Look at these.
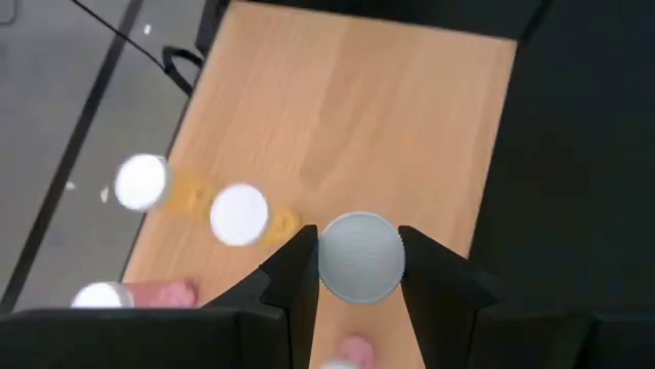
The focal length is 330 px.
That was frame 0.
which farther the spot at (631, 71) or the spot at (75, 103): the spot at (75, 103)
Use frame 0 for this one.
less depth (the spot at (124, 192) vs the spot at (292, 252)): the spot at (292, 252)
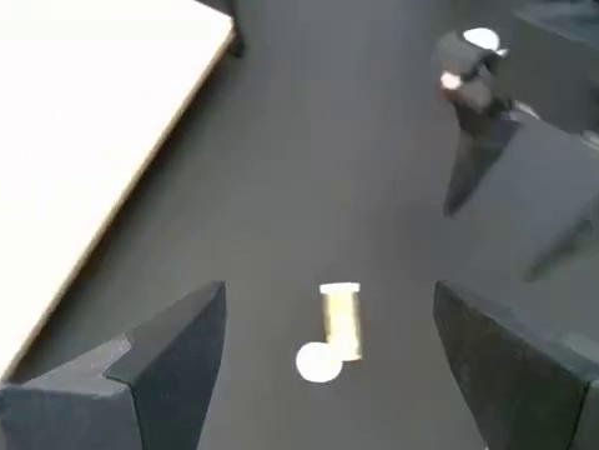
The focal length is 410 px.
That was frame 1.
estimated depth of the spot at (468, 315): 3 inches
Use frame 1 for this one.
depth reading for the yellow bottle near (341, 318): 14 inches
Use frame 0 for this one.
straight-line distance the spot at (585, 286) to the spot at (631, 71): 6 inches
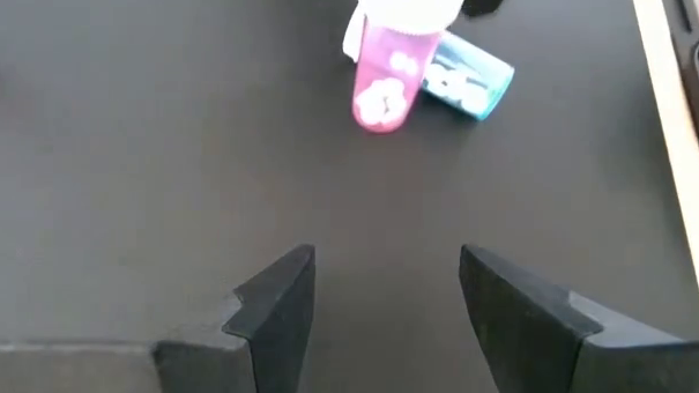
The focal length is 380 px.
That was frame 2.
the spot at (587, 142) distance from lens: 6 inches
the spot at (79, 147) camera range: 5 inches
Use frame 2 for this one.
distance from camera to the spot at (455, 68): 6 inches
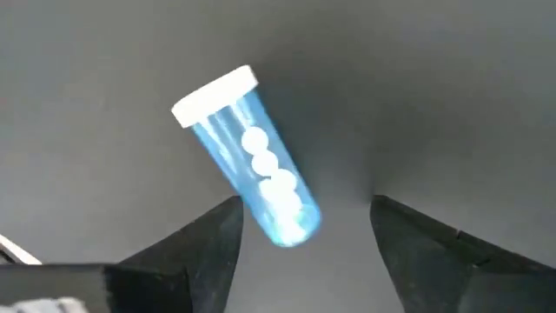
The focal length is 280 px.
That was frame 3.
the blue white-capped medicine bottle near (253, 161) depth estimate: 4 inches
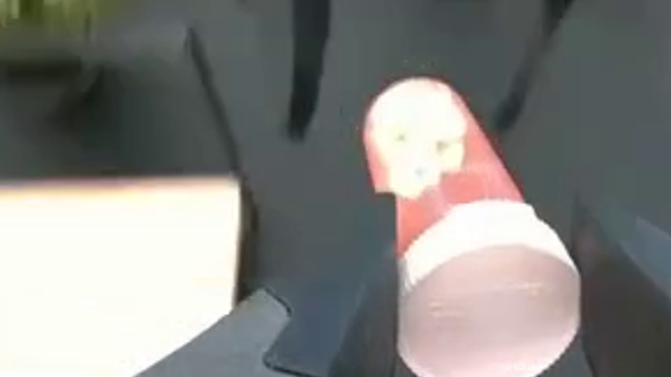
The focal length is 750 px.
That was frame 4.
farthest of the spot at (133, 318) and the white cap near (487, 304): the spot at (133, 318)
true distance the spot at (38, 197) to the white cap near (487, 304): 15 inches
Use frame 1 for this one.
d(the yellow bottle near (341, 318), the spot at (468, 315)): 11 inches
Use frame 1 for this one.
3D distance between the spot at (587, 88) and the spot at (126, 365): 8 inches
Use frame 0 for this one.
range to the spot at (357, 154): 8 inches
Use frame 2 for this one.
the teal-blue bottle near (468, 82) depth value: 6 inches
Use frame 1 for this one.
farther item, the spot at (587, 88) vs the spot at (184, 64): the spot at (184, 64)
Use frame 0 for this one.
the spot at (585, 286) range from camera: 8 inches
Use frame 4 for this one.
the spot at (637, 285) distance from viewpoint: 3 inches
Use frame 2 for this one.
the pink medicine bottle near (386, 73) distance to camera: 5 inches
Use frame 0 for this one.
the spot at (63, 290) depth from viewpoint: 46 inches
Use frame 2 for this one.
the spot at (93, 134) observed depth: 5 inches
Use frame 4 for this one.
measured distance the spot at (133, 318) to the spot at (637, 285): 13 inches
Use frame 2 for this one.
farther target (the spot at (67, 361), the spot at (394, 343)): the spot at (394, 343)
